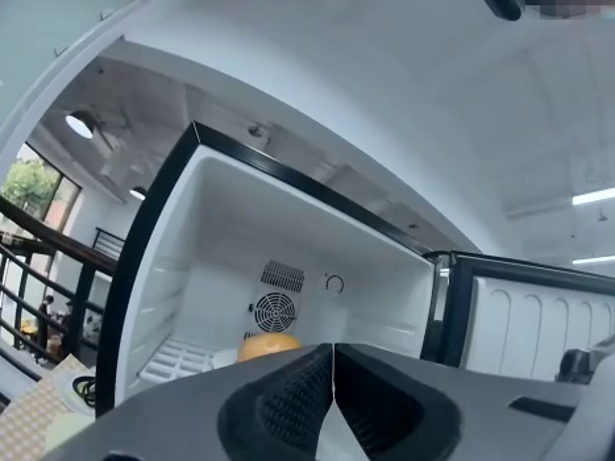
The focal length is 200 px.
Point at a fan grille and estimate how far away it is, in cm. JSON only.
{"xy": [273, 310], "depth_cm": 38.8}
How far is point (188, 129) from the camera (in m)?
0.16
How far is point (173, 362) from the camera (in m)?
0.20
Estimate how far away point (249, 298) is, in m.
0.37
